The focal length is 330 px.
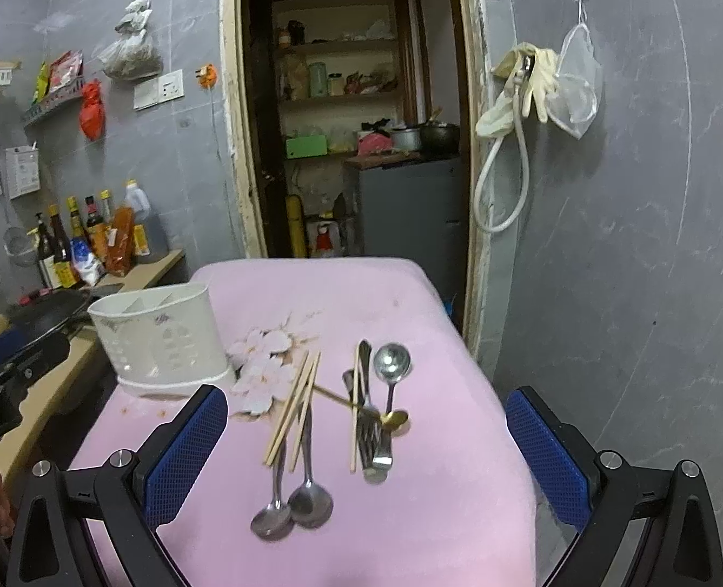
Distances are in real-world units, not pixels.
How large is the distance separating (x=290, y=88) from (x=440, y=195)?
1.277 meters

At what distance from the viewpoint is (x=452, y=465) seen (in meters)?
0.268

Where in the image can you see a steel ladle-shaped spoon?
(391, 362)

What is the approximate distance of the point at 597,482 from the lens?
5.4 centimetres

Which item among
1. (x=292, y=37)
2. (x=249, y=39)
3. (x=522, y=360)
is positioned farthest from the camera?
(x=292, y=37)

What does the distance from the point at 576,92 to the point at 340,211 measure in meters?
1.535

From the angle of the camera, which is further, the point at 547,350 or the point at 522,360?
the point at 522,360

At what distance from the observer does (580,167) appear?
618 mm

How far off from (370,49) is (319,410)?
2.264 metres

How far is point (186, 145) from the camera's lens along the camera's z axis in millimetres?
799

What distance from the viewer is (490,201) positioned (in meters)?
0.954

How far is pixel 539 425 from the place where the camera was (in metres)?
0.081

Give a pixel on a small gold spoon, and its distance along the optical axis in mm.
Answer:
(393, 419), 308 mm

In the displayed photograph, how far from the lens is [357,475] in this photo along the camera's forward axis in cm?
27.1

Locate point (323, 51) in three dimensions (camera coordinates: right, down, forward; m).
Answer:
(-0.250, -1.584, 1.746)

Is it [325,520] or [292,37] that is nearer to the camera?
[325,520]

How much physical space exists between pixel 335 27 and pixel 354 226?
1.447 meters

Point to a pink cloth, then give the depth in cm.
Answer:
(345,552), 20.1 cm

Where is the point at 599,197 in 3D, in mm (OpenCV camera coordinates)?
(524, -212, 572)

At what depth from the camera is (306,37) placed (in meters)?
1.686

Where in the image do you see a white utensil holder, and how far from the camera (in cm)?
[162,341], 33.5 cm
